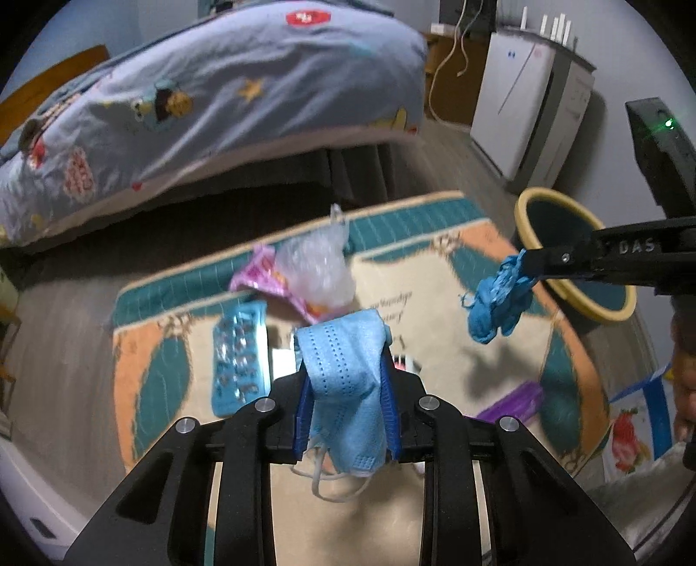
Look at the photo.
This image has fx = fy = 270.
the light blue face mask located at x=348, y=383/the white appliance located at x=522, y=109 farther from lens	the white appliance
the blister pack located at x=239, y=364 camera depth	20.7 cm
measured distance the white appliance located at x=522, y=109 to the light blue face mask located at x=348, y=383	95.1 cm
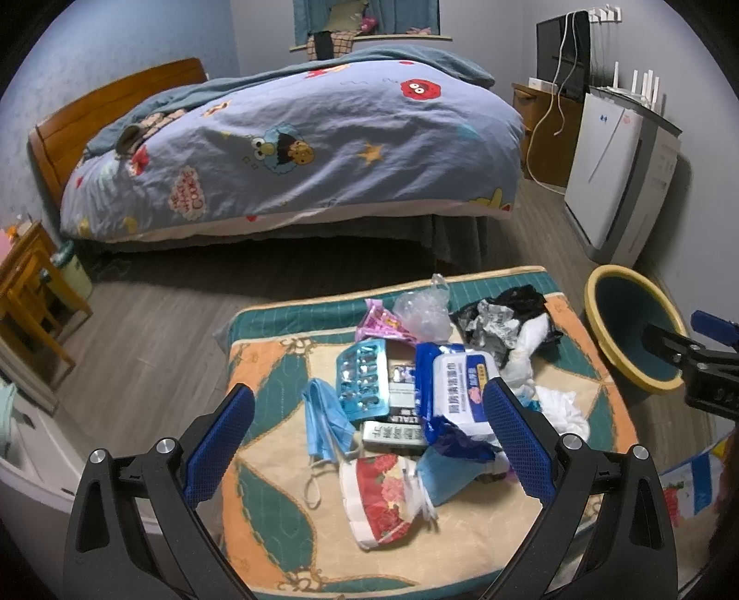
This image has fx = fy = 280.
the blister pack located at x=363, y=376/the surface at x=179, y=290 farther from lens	the surface at x=179, y=290
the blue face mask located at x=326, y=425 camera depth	26.6 cm
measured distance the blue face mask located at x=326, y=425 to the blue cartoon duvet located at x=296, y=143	53.2 cm
